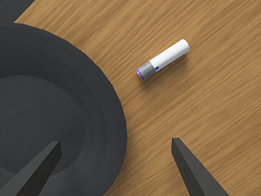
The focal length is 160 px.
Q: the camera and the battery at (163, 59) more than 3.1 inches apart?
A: yes
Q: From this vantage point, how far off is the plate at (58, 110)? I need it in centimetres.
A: Around 13.8 centimetres.
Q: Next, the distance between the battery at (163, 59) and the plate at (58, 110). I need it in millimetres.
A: About 98 millimetres apart.
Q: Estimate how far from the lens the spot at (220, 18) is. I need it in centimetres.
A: The camera is 12.8 centimetres from the spot at (220, 18).
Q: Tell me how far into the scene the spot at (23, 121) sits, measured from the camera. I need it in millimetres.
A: 139 millimetres.
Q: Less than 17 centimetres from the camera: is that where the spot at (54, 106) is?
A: yes
